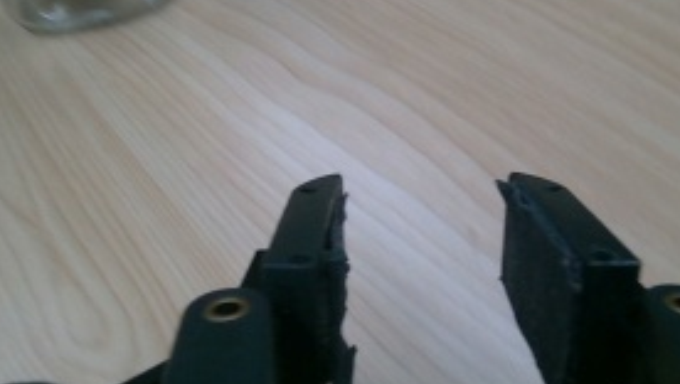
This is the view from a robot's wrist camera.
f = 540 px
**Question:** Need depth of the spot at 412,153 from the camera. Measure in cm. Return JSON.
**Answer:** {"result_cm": 19.5}

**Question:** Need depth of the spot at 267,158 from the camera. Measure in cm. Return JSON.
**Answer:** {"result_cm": 19.6}

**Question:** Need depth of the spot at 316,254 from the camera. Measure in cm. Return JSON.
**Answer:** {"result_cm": 7.6}

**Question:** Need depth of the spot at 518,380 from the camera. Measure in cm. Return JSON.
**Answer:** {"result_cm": 14.7}

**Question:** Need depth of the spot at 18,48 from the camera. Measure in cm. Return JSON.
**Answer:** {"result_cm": 23.9}

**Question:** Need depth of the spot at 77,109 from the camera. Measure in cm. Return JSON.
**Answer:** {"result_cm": 21.5}

